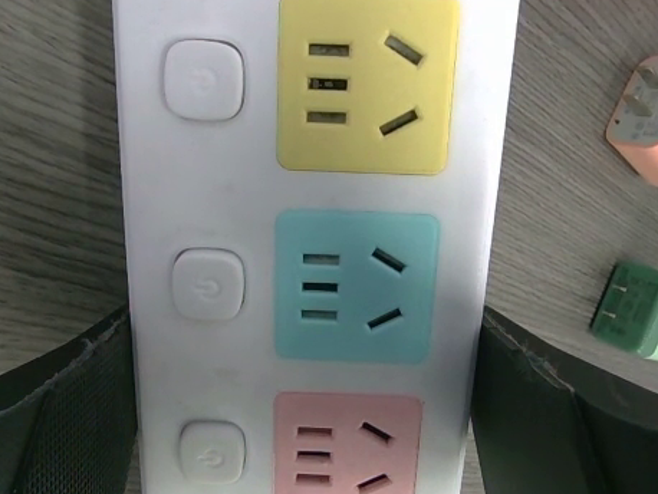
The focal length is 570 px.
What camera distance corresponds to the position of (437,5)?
0.339 ft

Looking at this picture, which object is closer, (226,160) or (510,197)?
(226,160)

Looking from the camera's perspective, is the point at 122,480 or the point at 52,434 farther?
the point at 122,480

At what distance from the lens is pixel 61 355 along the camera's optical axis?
104 mm

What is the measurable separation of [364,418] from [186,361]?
42 mm

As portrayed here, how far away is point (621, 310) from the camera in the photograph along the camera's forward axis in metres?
0.268

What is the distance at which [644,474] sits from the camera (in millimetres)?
68

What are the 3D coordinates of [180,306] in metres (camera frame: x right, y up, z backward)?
(-0.031, -0.013, -0.119)

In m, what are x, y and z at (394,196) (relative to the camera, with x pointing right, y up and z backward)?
(0.013, 0.010, -0.113)

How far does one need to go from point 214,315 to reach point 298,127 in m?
0.043

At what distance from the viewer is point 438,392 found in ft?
0.413

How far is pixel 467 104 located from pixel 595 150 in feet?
0.526

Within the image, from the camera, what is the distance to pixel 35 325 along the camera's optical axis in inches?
5.41

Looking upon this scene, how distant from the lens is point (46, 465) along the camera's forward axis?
0.283 ft

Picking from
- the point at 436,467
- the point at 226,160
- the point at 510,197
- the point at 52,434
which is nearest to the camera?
the point at 52,434

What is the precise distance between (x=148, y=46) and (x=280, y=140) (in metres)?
0.030

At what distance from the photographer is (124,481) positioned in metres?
0.123

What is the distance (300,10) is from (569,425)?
84 millimetres

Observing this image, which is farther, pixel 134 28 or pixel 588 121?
pixel 588 121

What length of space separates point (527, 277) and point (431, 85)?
0.507 ft

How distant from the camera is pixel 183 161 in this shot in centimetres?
11.2

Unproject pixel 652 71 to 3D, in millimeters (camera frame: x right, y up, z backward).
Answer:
(132, 72, -228)

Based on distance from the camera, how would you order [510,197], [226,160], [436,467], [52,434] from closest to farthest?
[52,434] < [226,160] < [436,467] < [510,197]
